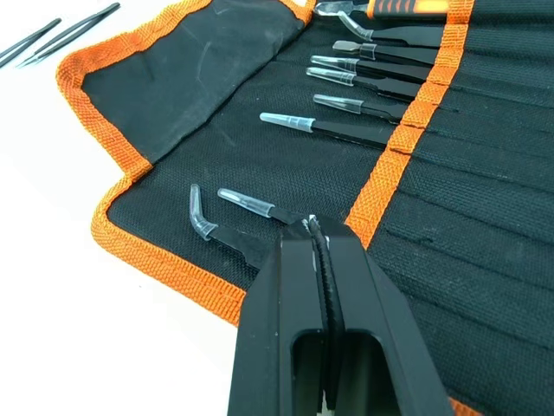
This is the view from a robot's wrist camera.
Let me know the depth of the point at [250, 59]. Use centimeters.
17.5
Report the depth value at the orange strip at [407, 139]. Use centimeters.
12.1
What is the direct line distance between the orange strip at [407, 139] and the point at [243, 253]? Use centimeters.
7.1
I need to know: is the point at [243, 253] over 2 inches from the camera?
yep
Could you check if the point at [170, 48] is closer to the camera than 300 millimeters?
yep
